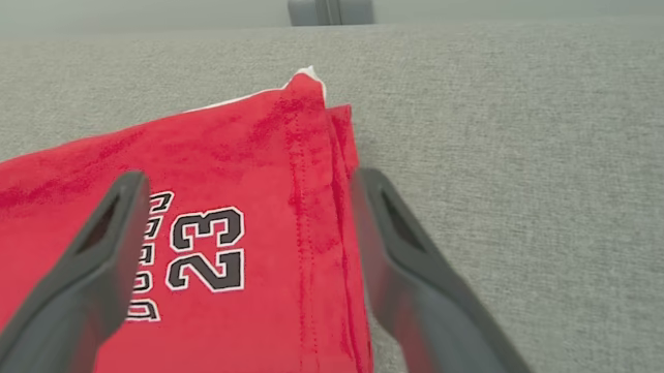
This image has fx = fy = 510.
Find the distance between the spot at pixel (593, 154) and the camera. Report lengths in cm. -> 24.2 cm
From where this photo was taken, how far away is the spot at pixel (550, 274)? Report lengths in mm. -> 207 mm
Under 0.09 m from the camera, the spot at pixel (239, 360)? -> no
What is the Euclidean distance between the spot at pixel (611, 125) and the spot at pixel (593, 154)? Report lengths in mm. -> 22 mm
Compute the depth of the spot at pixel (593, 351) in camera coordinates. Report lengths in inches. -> 7.4 in
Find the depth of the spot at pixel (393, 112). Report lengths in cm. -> 27.8 cm
